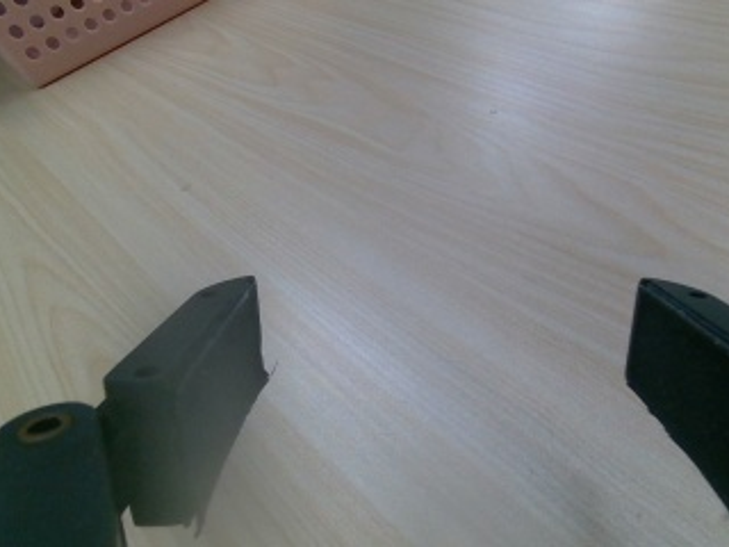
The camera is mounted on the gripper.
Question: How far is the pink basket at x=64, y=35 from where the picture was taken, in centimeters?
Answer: The camera is 36.9 centimeters from the pink basket at x=64, y=35.

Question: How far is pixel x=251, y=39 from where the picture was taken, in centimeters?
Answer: The camera is 35.7 centimeters from pixel x=251, y=39.

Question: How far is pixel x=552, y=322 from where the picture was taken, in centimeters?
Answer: The camera is 16.7 centimeters from pixel x=552, y=322.

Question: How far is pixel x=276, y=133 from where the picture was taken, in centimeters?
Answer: The camera is 27.5 centimeters from pixel x=276, y=133.

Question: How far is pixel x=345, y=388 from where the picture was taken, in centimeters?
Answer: The camera is 17.0 centimeters from pixel x=345, y=388.

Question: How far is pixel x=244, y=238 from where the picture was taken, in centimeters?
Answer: The camera is 22.8 centimeters from pixel x=244, y=238.

